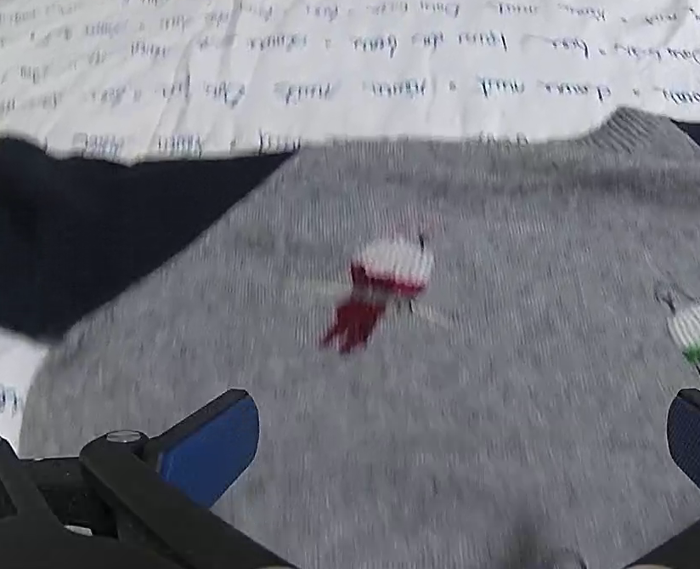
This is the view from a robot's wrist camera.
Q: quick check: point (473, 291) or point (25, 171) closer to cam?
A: Point (473, 291).
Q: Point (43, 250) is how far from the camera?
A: 29.5cm.
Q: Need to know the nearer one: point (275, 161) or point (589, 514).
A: Point (589, 514).
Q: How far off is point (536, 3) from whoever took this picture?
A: 47.5cm.
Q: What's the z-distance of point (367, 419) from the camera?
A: 22.6cm.
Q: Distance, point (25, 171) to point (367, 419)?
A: 22.8cm.
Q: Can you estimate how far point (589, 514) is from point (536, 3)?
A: 42.8cm.
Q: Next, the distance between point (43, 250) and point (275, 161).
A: 12.9cm.
